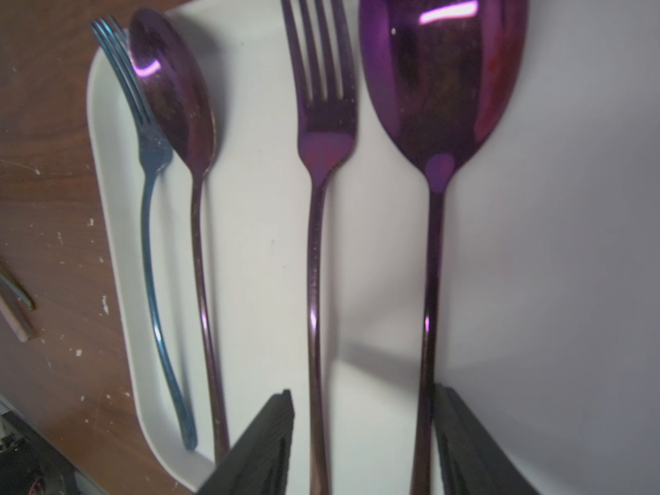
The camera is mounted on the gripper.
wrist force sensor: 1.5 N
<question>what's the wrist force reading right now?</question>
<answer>1.5 N</answer>
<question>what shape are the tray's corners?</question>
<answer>rounded</answer>
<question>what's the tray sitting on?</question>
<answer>a brown wood-look surface</answer>
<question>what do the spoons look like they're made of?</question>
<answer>They look like shiny, tinted metal.</answer>
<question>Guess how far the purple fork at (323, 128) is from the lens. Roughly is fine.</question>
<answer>9 centimetres</answer>
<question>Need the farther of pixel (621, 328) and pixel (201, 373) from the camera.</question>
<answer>pixel (201, 373)</answer>
